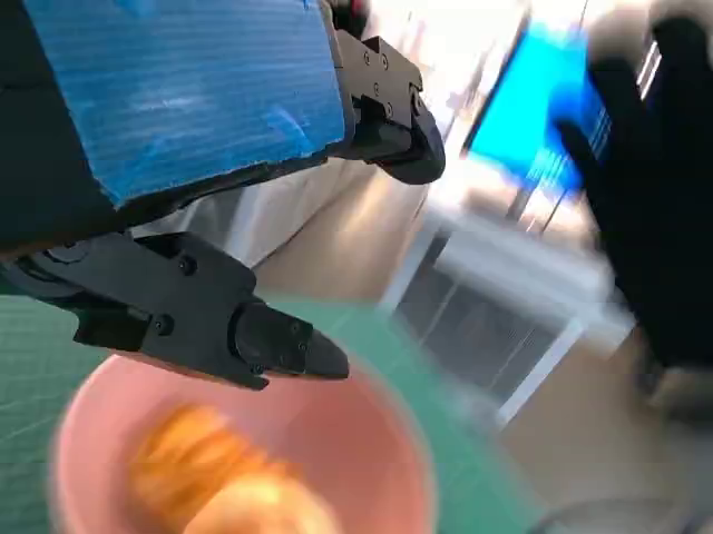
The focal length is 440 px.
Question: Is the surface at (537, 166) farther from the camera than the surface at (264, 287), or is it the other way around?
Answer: the surface at (264, 287)

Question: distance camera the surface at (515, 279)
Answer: approximately 1.068 meters

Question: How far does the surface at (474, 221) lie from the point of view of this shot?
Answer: approximately 1.057 meters

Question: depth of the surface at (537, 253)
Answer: approximately 1.058 meters

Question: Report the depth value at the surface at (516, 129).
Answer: approximately 1.076 meters

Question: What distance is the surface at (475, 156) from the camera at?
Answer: approximately 1.108 meters

